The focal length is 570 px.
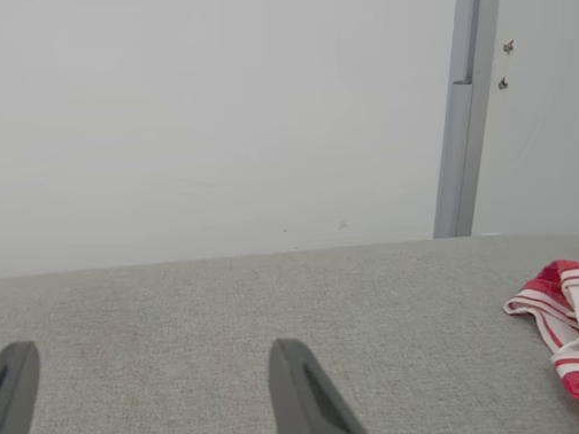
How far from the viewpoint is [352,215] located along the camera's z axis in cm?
69.7

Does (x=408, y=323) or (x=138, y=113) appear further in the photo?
(x=138, y=113)

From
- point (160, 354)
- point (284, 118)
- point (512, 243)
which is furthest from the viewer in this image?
point (284, 118)

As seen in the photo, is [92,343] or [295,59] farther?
[295,59]

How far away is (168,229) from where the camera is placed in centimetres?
66.2

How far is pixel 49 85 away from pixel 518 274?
46.5 centimetres

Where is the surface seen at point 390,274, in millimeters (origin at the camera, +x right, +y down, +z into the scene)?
(70, 43, 445)

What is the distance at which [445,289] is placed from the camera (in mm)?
422

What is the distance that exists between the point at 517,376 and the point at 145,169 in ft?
1.411

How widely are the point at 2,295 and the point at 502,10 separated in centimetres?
60.4

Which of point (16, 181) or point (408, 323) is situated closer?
point (408, 323)

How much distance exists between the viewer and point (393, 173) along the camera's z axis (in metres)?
0.686

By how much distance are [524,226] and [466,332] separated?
0.484m

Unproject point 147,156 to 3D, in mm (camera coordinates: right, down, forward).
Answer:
(-157, -69, 625)

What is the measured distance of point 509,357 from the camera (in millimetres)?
351

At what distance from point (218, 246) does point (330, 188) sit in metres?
0.142

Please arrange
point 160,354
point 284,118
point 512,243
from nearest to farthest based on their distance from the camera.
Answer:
point 160,354, point 512,243, point 284,118

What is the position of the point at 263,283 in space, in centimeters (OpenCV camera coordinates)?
(-2.0, 4.9, 42.9)

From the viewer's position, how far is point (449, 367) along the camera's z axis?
340 millimetres

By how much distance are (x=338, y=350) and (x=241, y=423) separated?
8.3 centimetres

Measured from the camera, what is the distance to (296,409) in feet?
0.287

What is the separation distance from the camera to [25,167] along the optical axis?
0.602 metres

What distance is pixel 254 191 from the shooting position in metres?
0.665
